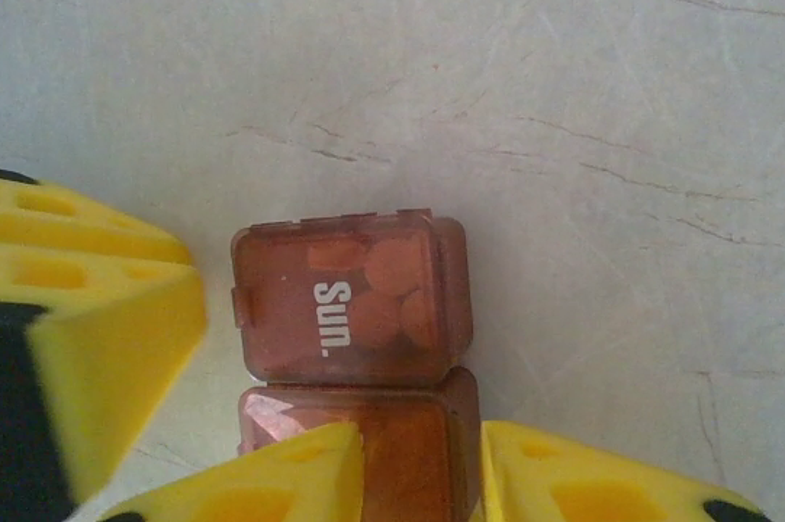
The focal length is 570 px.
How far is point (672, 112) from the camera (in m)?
0.097
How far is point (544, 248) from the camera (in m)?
0.106
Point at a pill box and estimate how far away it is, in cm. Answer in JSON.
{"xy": [348, 299], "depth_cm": 9.4}
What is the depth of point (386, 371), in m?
0.093
